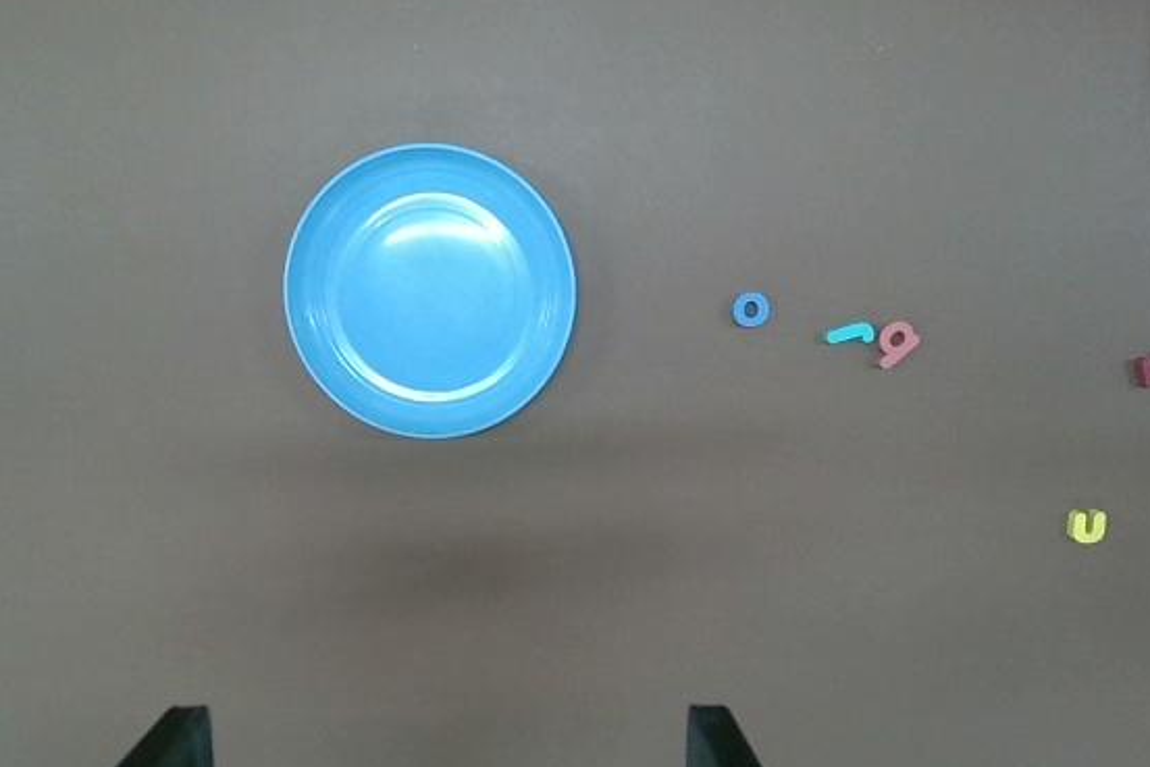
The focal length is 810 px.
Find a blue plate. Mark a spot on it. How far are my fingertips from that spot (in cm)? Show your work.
Where the fingertips would meet: pixel (452, 723), depth ≈ 16.4 cm
Blue plate: pixel (429, 275), depth ≈ 56.1 cm
Ahead = object depth − fingertip depth = 56.1 − 16.4 = 39.7 cm
Right of the fingertips ≈ -4.1 cm
Down from the fingertips ≈ -16.2 cm
Total distance = √(ahead² + right² + down²) = √(39.7² + (-4.1)² + (-16.2)²) = 43.1 cm
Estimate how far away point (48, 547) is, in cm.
60.3
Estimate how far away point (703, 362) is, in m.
0.58
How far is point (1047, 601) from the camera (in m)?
0.61
